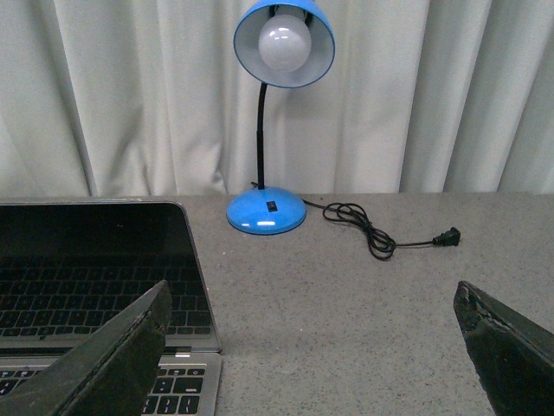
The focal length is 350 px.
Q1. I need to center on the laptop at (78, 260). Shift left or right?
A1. Left

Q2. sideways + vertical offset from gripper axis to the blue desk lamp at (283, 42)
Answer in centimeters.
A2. 0.3 centimeters to the left / 4.2 centimeters up

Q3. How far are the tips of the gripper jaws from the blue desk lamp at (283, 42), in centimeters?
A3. 33.8 centimeters

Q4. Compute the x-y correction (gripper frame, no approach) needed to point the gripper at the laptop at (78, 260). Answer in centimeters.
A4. 15.6 centimeters to the left / 8.8 centimeters down

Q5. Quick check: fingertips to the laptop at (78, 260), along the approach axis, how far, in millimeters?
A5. 125 millimeters

